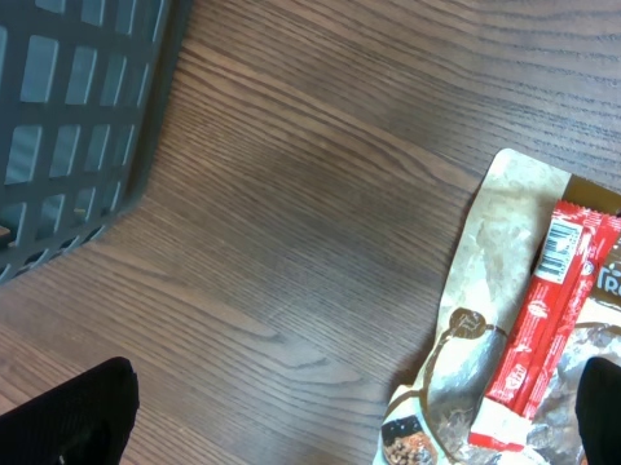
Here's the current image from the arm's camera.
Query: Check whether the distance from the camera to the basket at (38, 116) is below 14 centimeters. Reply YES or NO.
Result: NO
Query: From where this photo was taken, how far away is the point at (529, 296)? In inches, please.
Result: Its depth is about 8.7 inches.
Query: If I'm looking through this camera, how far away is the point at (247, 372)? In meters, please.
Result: It's 0.327 meters away.
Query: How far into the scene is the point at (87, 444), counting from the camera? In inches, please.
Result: I'd estimate 3.4 inches.
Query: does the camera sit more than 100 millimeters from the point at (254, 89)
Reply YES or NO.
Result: YES
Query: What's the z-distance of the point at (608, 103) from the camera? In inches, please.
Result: Maybe 8.7 inches.
